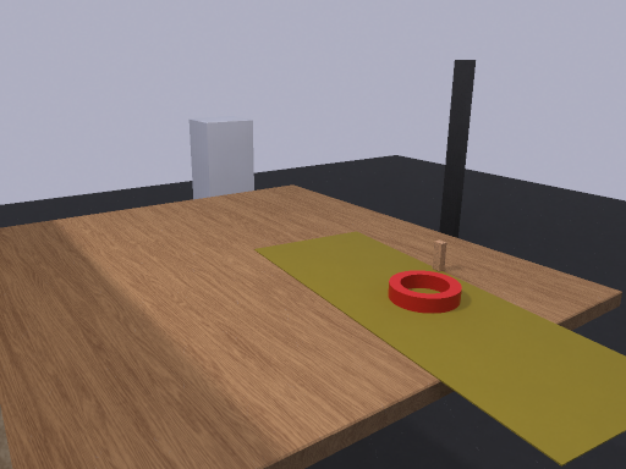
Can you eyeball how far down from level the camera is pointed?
About 18°.
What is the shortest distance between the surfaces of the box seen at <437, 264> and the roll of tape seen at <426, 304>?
About 65 millimetres.
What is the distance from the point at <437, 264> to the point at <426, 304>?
About 179 millimetres.
